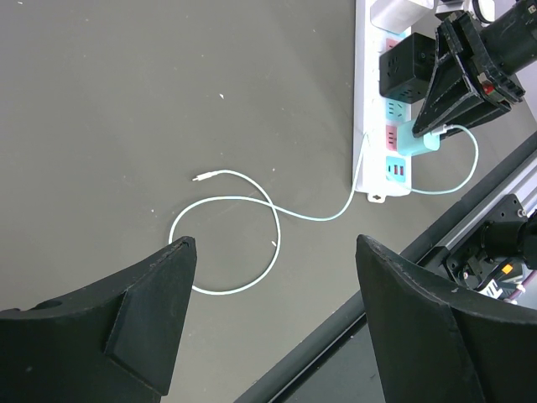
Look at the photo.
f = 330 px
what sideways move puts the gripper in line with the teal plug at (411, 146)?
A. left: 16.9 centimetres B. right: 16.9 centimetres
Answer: B.
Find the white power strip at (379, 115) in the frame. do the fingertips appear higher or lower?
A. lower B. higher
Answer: A.
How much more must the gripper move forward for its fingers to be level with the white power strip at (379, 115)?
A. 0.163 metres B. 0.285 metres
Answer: B.
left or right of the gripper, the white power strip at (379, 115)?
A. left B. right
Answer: B.
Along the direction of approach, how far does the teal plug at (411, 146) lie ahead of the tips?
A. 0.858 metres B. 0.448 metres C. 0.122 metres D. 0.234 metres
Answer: D.
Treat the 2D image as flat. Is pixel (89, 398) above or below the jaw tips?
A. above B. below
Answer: B.
